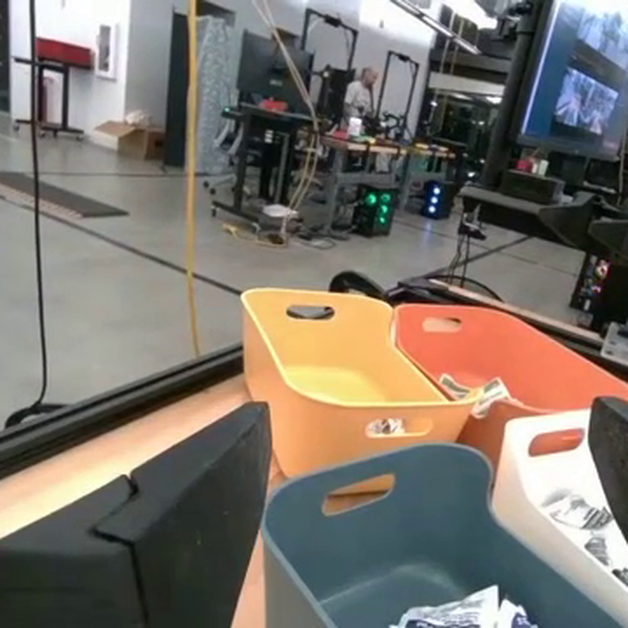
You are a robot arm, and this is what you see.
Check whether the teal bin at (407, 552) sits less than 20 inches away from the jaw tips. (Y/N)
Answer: Y.
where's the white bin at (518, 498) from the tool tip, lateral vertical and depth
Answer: Right by 2.8 inches; down by 5.9 inches; forward by 6.7 inches.
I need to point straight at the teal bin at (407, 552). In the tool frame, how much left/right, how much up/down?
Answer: Right by 0.3 inches; down by 7.1 inches.
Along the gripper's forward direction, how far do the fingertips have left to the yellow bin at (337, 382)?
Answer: Roughly 14.5 inches.
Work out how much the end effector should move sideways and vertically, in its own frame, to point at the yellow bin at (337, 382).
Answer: Left by 1.8 inches; down by 6.9 inches.
